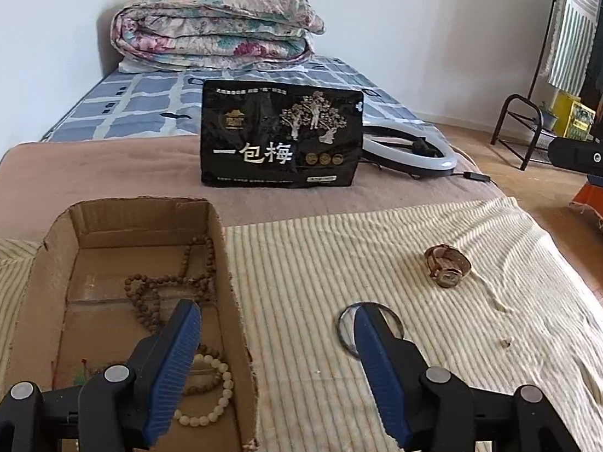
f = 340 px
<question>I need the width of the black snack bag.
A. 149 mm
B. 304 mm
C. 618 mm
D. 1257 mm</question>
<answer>A</answer>
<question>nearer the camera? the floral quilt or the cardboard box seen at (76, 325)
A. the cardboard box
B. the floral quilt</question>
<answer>A</answer>
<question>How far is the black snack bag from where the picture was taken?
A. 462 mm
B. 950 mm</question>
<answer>A</answer>
